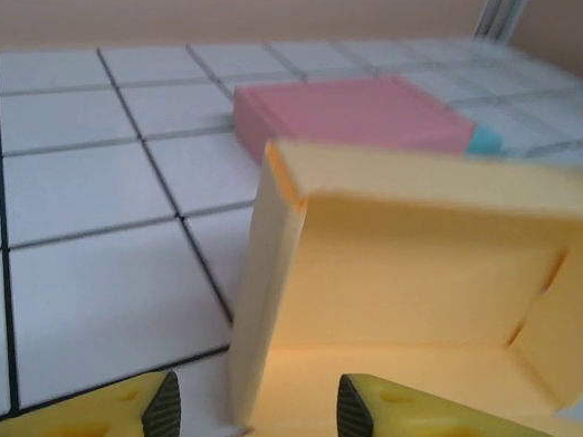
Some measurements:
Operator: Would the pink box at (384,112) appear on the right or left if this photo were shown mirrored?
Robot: Left
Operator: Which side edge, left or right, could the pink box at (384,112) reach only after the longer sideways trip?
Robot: Left
